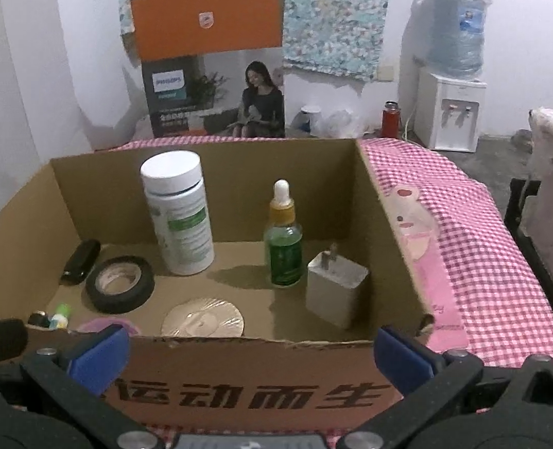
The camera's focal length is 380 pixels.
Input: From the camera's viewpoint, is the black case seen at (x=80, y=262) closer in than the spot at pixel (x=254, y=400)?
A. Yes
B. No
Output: B
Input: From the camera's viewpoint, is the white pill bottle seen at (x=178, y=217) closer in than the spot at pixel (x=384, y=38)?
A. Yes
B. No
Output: A
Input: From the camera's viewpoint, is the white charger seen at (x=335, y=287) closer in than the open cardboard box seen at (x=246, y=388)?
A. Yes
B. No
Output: B
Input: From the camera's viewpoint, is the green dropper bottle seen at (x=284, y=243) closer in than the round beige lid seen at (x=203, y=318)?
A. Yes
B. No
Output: B
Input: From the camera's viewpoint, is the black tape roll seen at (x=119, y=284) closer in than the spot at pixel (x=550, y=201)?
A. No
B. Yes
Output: B
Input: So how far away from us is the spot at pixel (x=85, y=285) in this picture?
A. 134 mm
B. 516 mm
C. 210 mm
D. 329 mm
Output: D
